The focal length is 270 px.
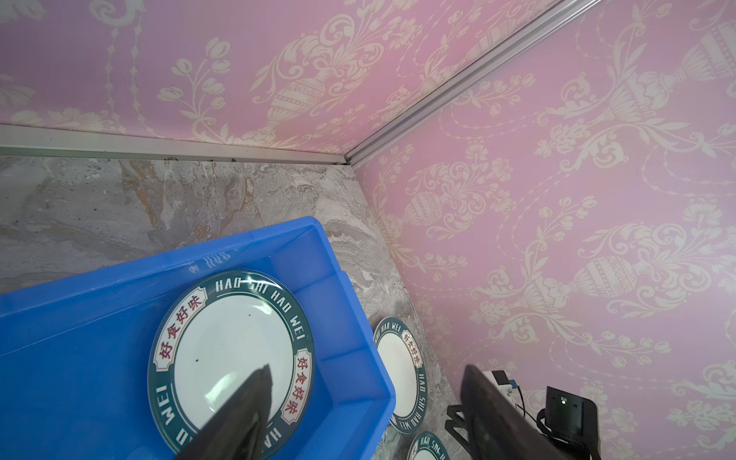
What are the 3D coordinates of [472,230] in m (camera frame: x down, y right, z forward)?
(0.001, 0.251, 0.661)

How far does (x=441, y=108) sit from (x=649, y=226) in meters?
0.46

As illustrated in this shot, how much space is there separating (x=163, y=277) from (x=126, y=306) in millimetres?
61

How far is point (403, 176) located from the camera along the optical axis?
2.341 feet

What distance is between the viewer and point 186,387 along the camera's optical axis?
0.805 ft

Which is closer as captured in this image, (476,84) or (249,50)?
(249,50)

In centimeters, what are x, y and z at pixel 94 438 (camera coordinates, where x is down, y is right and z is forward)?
(14.0, -19.7, 20.0)

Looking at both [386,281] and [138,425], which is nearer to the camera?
[138,425]

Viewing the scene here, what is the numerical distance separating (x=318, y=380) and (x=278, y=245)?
17.6 centimetres

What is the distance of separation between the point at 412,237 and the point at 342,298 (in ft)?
1.37

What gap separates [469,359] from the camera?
71.6 cm

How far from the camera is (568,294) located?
59.5 centimetres

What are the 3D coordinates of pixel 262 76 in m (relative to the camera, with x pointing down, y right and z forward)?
(-0.177, -0.129, 0.334)

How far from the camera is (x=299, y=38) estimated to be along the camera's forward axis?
0.30 meters

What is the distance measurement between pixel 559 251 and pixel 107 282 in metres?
0.71

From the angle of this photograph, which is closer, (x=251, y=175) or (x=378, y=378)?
(x=378, y=378)

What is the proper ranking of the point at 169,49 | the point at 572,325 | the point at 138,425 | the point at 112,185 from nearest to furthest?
the point at 138,425
the point at 169,49
the point at 112,185
the point at 572,325

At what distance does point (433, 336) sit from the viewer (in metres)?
0.75

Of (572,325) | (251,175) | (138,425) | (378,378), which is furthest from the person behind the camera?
(572,325)

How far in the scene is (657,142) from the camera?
0.49 meters

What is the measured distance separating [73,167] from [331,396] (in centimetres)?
36.8

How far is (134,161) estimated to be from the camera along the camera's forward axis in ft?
0.98

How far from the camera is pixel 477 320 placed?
690 millimetres
